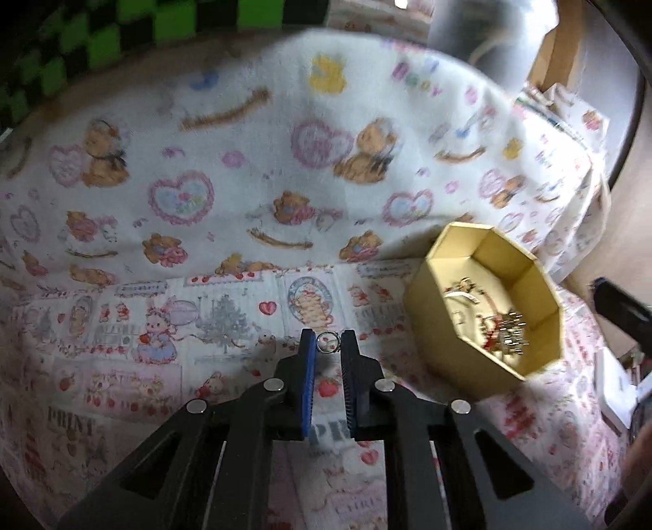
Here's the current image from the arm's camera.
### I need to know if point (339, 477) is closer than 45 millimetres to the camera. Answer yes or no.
no

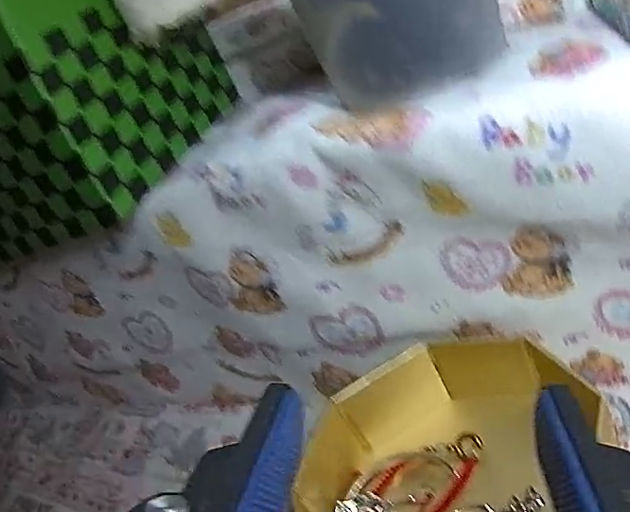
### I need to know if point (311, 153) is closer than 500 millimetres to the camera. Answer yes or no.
yes

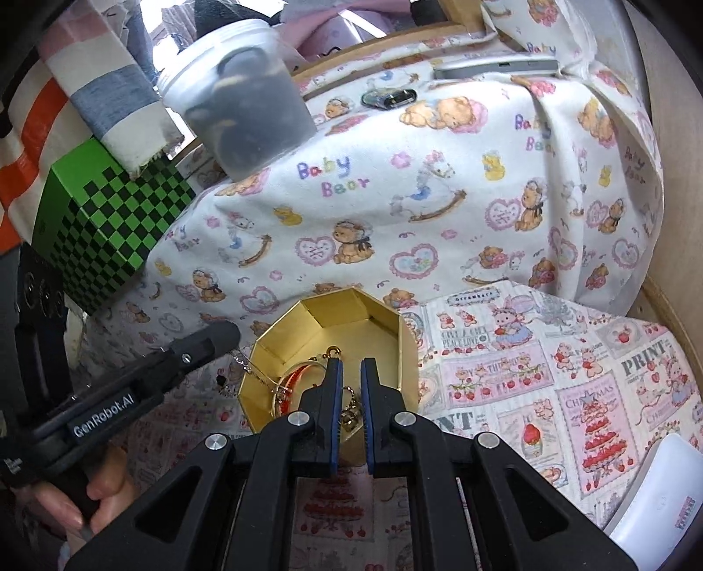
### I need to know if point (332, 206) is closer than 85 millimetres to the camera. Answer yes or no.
no

